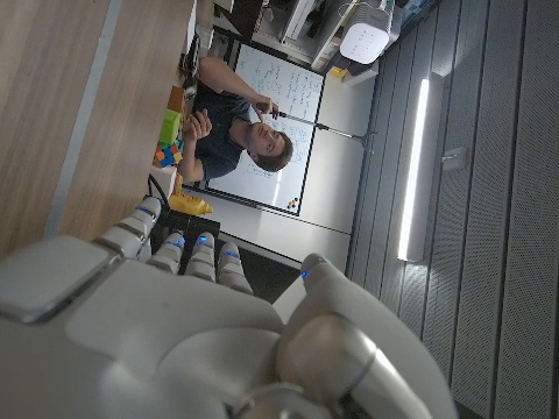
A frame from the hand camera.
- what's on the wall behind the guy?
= A whiteboard with writing on it is behind him.
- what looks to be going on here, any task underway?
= A man at the table is holding a thin pole while the robot hand is held out near some colorful objects, but the exact task isn't clear.
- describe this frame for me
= A sideways wrist-camera view shows a white and grey robot hand with blue lights on its fingers, a wooden table with colorful objects, and a dark-haired man in a dark t-shirt in front of a whiteboard.
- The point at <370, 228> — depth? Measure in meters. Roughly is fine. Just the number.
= 2.4
